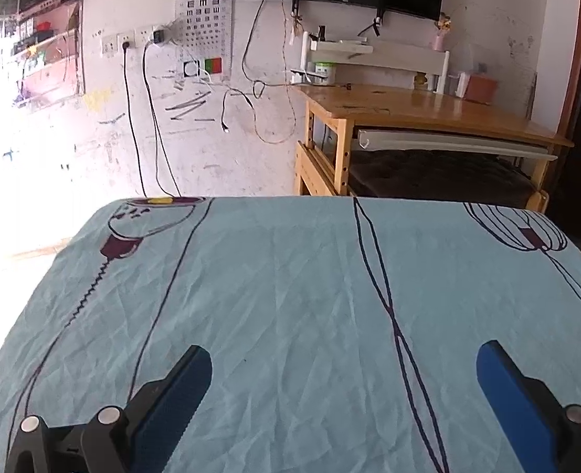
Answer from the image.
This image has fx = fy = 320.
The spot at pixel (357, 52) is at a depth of 121.2 cm.
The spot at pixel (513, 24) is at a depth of 125.7 cm.
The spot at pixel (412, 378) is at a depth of 16.7 cm.
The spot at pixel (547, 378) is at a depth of 14.9 cm.
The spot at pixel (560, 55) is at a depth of 120.1 cm.
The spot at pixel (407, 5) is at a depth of 115.3 cm.
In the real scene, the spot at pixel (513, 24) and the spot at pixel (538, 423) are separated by 216.1 cm, point to point.
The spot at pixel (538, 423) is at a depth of 5.2 cm.
